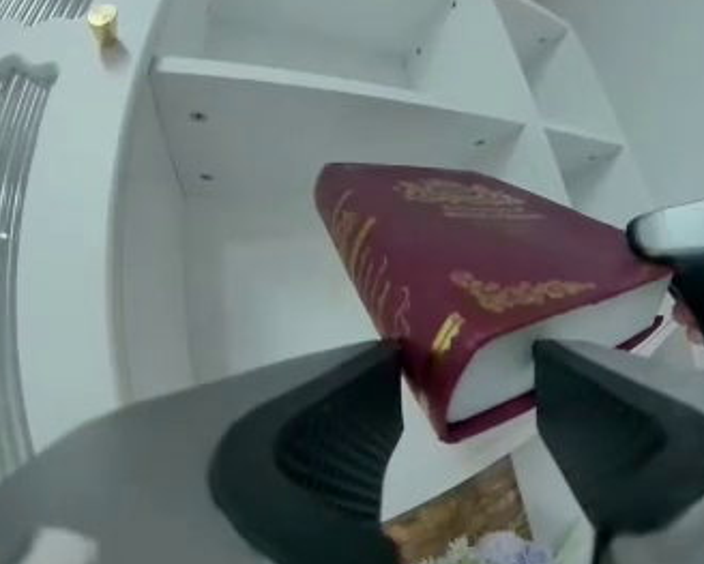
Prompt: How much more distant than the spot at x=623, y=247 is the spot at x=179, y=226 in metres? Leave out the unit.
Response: 0.269

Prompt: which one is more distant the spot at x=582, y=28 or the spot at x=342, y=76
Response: spot at x=582, y=28

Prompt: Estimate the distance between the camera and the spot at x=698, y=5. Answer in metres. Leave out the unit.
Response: 0.275

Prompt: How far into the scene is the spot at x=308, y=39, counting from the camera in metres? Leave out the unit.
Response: 0.484

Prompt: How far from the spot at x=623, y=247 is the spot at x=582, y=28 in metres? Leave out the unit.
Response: 1.022

